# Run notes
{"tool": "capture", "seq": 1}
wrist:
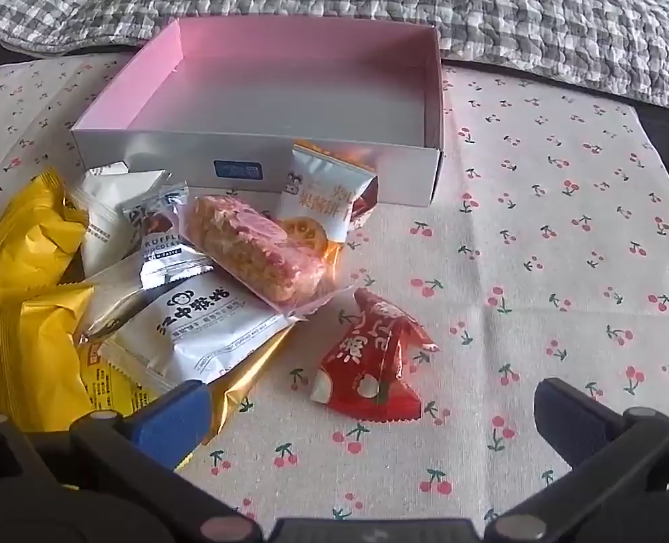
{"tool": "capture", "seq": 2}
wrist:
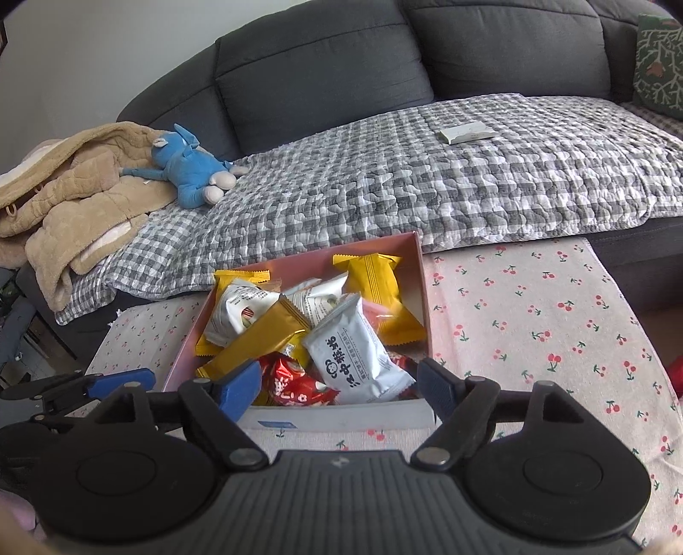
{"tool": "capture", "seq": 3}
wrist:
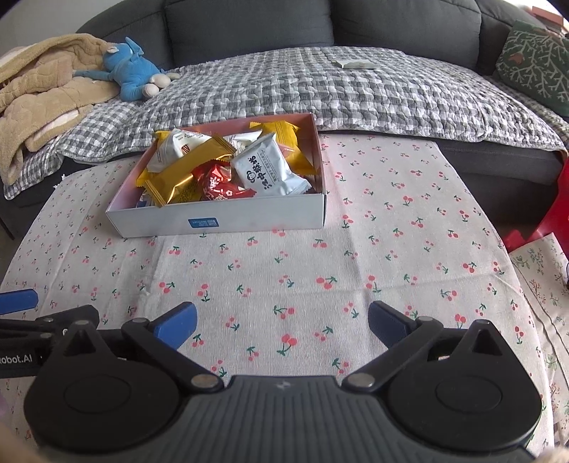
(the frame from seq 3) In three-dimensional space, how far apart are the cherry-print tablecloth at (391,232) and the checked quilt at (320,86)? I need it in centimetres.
~29.0 cm
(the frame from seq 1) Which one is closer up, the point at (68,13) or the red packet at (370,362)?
the red packet at (370,362)
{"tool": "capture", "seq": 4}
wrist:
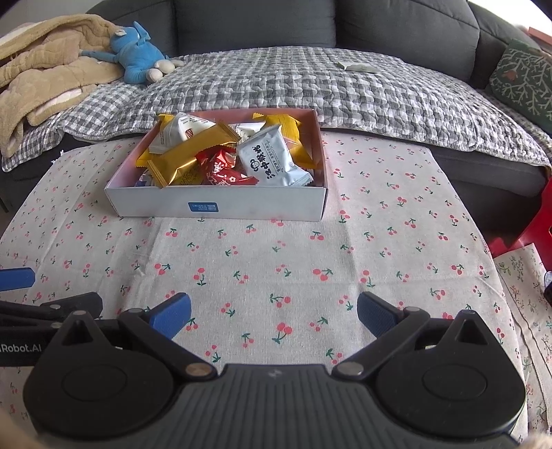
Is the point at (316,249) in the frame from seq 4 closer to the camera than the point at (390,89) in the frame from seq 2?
yes
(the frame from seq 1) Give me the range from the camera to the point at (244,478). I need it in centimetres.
~20.9 cm
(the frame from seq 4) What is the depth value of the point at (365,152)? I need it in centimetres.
~36.4 cm
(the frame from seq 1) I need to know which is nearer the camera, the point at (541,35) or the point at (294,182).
the point at (294,182)
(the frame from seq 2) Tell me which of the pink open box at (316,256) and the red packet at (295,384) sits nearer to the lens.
the red packet
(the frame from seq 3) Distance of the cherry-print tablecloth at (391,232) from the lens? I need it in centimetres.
~26.5 cm
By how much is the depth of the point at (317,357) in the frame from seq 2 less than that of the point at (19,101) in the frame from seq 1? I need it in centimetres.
19.8 cm
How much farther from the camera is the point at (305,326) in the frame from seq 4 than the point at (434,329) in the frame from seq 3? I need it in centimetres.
12.4 cm
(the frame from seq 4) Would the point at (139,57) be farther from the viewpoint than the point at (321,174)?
yes
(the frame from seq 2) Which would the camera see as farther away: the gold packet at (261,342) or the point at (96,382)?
the gold packet at (261,342)
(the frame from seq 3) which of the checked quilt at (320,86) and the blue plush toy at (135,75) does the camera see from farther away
the blue plush toy
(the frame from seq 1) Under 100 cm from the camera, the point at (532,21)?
yes
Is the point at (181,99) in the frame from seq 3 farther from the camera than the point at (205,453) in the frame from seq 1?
yes
